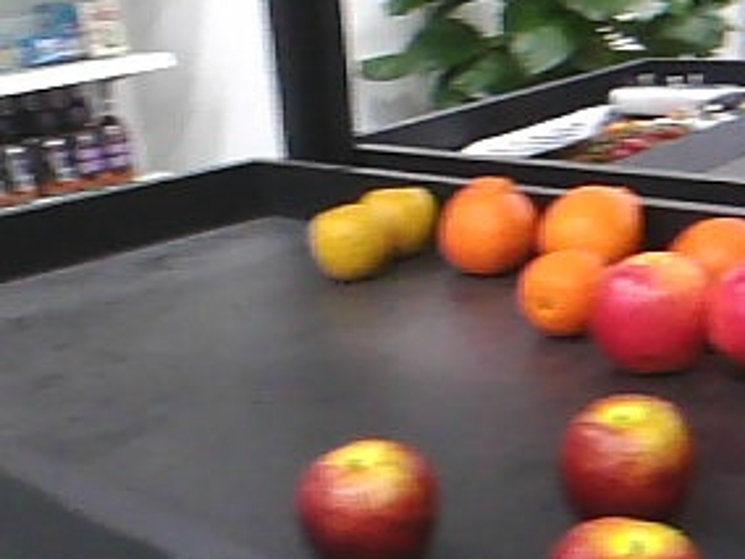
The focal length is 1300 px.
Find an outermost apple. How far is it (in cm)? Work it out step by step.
Pixel: (371, 489)
Endpoints: (300, 517), (434, 517)
Size in pixels = 434 - 300 = 134 px
Actual size ≈ 7.2 cm
Distance from the camera = focal length * actual size / size in pixels = 1300 * 7.2 / 134 = 69.9 cm
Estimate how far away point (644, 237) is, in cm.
126.7
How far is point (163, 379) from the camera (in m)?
1.097
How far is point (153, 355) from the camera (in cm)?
116.1
